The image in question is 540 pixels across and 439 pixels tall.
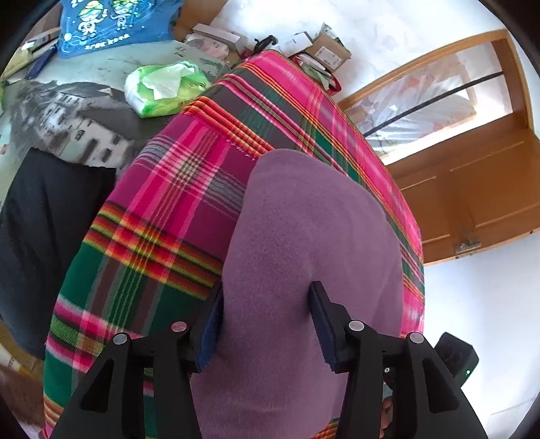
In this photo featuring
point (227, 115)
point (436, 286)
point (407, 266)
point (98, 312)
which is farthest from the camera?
point (436, 286)

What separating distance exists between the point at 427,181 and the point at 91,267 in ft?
5.694

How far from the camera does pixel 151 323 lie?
0.102 metres

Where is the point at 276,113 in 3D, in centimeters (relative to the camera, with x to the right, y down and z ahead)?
(0.9, -14.6, 22.7)

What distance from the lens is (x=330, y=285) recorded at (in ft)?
0.422

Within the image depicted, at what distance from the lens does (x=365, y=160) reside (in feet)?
1.270

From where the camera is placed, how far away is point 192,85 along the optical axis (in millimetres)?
259

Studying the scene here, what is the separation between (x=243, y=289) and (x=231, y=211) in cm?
7.3

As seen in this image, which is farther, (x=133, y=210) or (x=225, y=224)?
(x=225, y=224)

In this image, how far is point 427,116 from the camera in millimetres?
1096

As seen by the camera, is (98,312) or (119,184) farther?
(119,184)

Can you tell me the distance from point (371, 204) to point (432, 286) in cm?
137.0

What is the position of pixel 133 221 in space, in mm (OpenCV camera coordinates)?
(-84, -7, 109)

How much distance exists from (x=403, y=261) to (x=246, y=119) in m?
0.435

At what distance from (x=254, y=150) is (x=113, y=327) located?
181mm

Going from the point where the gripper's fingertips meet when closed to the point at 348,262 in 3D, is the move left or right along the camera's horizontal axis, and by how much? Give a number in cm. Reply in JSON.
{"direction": "right", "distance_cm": 5.8}

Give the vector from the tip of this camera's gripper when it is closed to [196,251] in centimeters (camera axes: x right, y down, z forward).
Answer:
(-4.8, -2.3, 0.2)

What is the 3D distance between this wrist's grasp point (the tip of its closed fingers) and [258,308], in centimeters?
3.2

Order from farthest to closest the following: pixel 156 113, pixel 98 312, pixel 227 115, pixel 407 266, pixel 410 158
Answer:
pixel 410 158 > pixel 407 266 > pixel 156 113 > pixel 227 115 > pixel 98 312

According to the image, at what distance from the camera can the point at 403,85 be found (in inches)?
38.25

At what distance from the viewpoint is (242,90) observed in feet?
0.651

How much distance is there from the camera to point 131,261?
10.4 centimetres

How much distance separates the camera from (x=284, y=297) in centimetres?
10.6

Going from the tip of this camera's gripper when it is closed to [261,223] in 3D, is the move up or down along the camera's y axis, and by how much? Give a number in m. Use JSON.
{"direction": "up", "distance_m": 0.040}

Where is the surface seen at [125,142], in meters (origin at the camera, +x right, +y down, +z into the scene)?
(-0.197, -0.123, 0.216)

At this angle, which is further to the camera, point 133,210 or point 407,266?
point 407,266

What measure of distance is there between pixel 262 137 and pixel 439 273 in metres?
1.466
